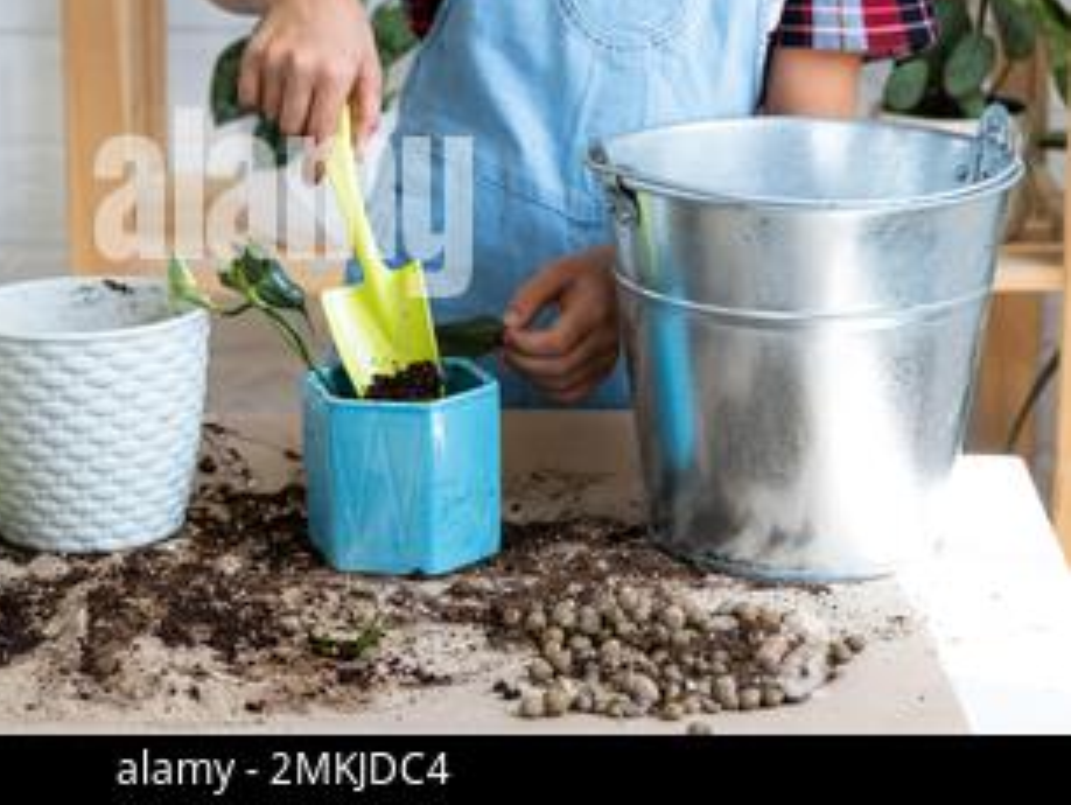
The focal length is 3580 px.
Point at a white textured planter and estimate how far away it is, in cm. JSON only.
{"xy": [85, 411], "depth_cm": 207.9}
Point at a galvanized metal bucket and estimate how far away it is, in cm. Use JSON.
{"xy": [803, 330], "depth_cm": 200.4}
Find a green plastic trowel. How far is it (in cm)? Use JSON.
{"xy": [383, 295], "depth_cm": 214.8}
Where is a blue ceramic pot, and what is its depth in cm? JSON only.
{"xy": [404, 474], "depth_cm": 205.9}
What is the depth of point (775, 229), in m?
1.985
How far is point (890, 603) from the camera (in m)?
2.037
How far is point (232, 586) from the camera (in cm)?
206.2
